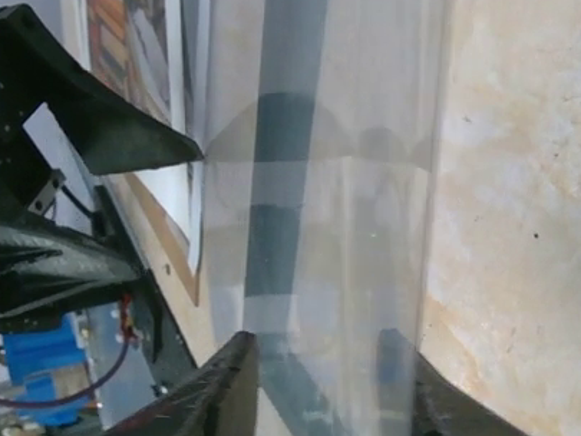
which farther the spot at pixel (385, 395) vs the spot at pixel (217, 131) = spot at pixel (217, 131)
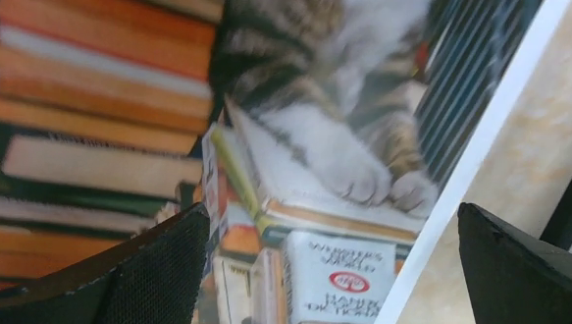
which farther the spot at pixel (283, 220) vs the spot at pixel (275, 51) = spot at pixel (283, 220)
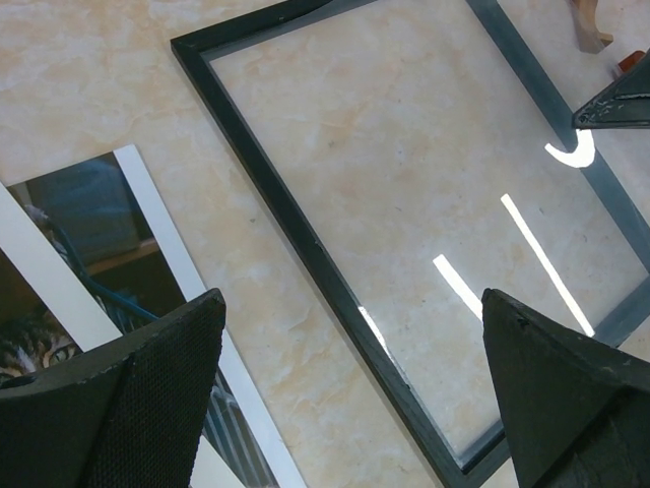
which farther the spot at pixel (136, 57) vs the spot at pixel (35, 303) = spot at pixel (136, 57)
